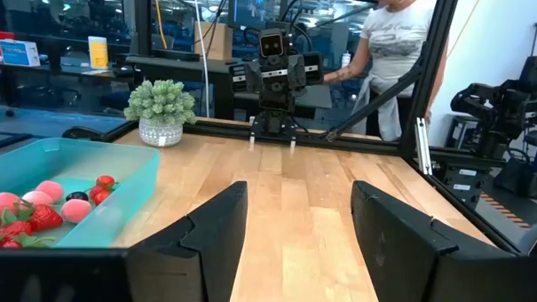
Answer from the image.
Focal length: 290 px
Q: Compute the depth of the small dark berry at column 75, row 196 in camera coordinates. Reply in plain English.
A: Estimated at 38.8 cm.
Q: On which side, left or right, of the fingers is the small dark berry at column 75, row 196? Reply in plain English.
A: My answer: left.
